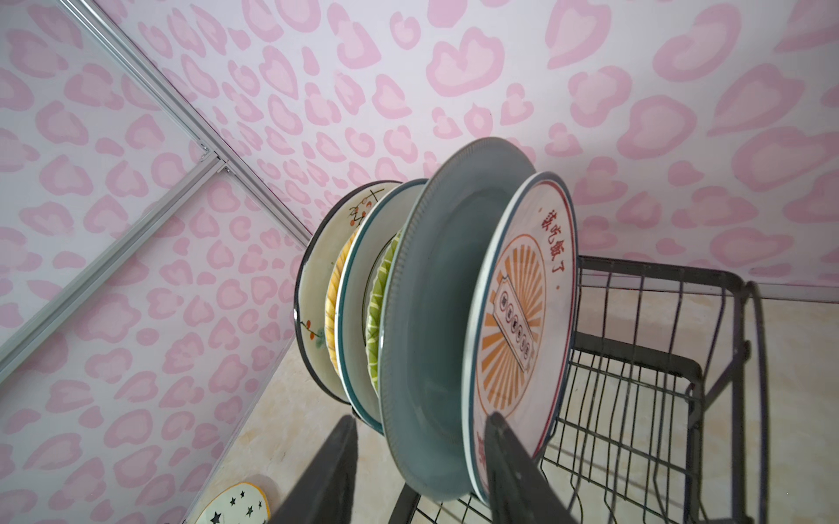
When the dish rack @ 656,446 is moved to the grey-blue plate @ 470,190, is the motion up or down in the image?
[a] down [b] up
[b]

Sideways direction to move the gripper toward the dish rack @ 656,446?
[a] left [b] right
[b]

is the grey-blue plate @ 470,190 on the right or left of the robot hand in this shot?
[a] right [b] left
[a]

